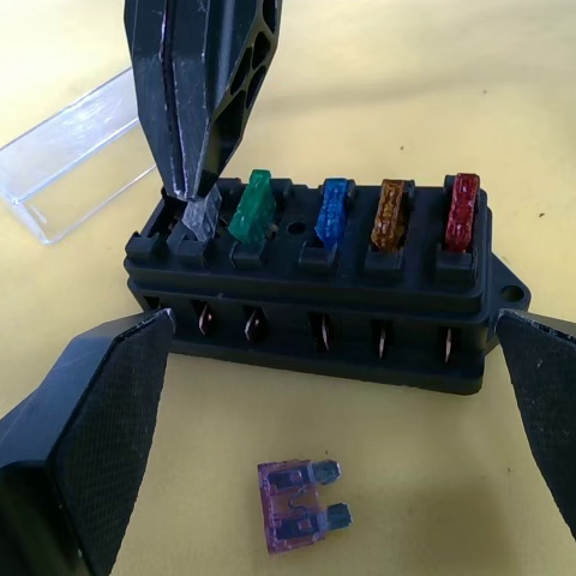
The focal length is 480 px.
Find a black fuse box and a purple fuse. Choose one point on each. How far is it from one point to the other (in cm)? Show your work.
Black fuse box: at (317, 289), depth ≈ 11.1 cm
Purple fuse: at (299, 504), depth ≈ 10.3 cm
Difference in the image plane ≈ 4.7 cm
Depth difference = 11.1 - 10.3 = 0.8 cm
Distance = sqrt(difference in the image plane^2 + depth difference^2) = sqrt(4.7^2 + 0.8^2) = 4.8 cm
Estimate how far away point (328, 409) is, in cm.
12.0
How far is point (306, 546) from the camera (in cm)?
10.0
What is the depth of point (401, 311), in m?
0.108
